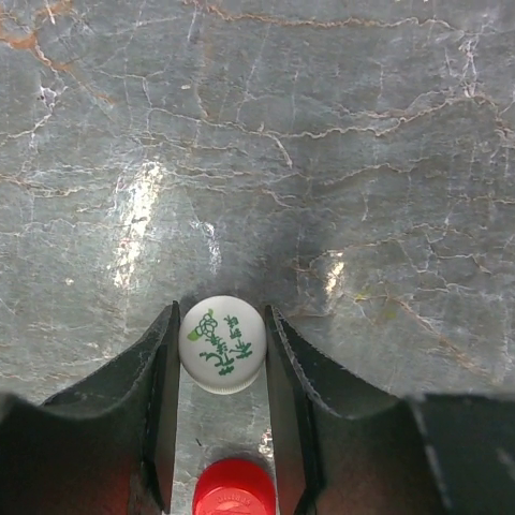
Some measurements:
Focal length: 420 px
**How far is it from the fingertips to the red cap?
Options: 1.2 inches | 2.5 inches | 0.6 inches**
2.5 inches

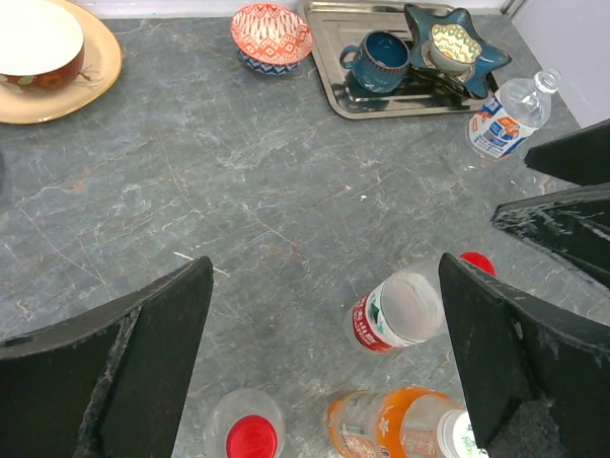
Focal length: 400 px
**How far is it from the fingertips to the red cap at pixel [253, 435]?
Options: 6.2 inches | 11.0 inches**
6.2 inches

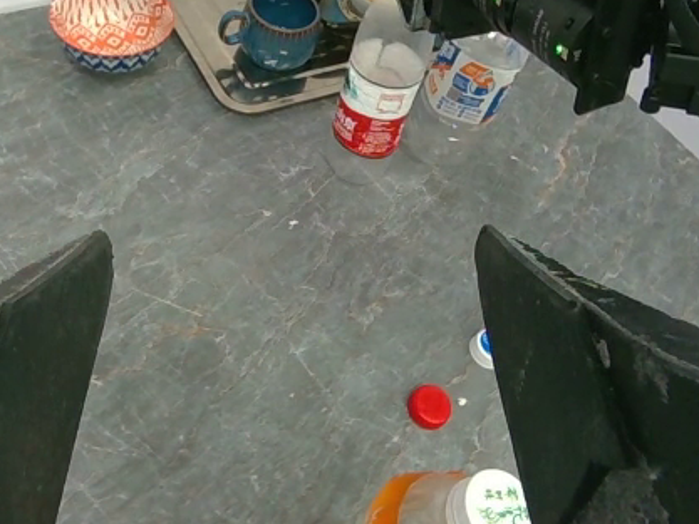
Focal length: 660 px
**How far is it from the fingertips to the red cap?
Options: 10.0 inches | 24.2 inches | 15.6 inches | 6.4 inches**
15.6 inches

